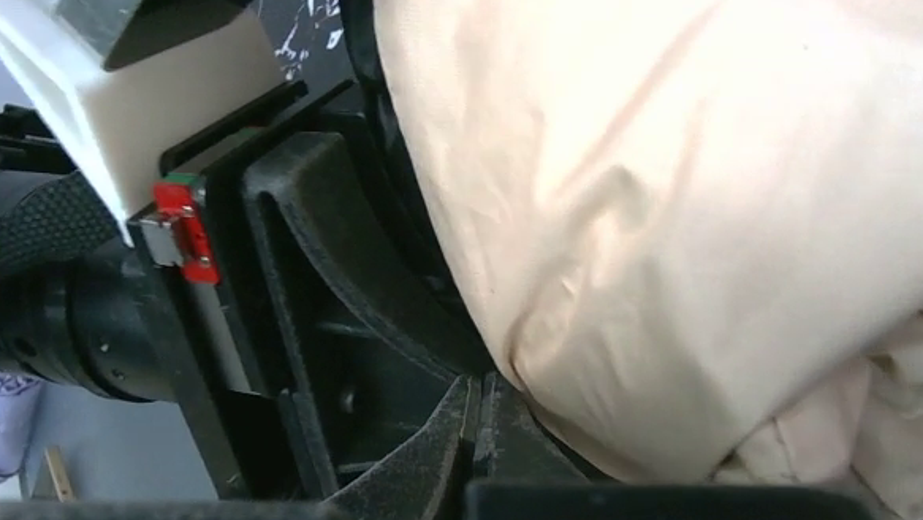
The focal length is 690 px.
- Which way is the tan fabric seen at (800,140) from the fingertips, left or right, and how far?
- right by 4.9 cm
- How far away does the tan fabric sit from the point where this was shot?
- ~10.1 cm
